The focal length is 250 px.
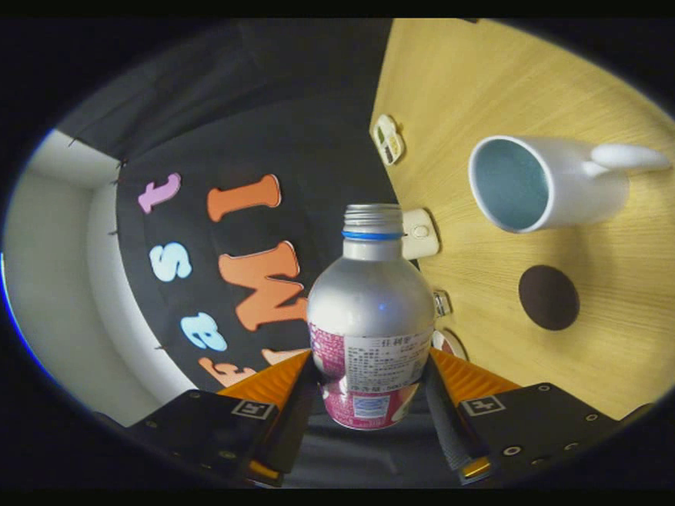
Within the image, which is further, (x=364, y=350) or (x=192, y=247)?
(x=192, y=247)

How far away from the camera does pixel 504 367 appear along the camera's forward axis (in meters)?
0.35

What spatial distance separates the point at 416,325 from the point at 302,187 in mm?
742

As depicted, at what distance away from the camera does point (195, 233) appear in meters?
0.81

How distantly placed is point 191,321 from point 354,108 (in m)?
1.10

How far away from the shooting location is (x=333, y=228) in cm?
80.1

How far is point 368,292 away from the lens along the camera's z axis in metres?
0.10

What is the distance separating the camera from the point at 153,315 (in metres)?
0.90

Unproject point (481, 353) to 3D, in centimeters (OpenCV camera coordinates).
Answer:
(29.7, 24.0, 42.5)

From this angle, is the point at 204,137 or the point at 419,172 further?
the point at 204,137

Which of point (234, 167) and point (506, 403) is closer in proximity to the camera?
point (506, 403)

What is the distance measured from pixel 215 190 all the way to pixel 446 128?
739mm

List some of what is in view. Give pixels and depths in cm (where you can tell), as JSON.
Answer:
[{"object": "bottle", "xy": [371, 316], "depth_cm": 9.6}, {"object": "small square black-and-white marker tag", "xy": [482, 404], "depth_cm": 6.3}, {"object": "tabletop", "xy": [630, 316]}]

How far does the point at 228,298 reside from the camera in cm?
85.7

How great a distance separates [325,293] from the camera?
10.9 cm

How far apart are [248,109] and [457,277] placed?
88.5 cm

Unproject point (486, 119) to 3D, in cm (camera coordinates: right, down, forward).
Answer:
(18.6, -20.3, 23.8)

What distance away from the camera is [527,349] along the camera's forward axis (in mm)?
280
